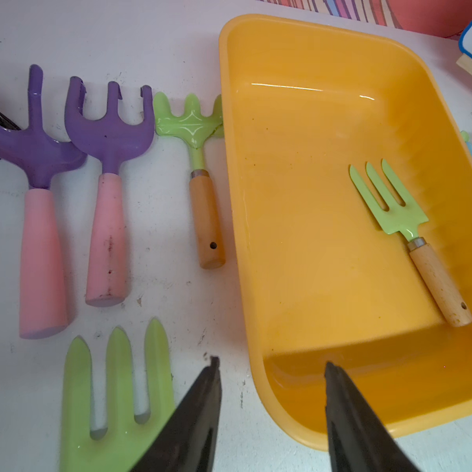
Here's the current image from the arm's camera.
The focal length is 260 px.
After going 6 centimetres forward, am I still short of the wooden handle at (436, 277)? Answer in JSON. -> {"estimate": true}
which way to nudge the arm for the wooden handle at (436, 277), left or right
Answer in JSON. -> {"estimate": "right"}
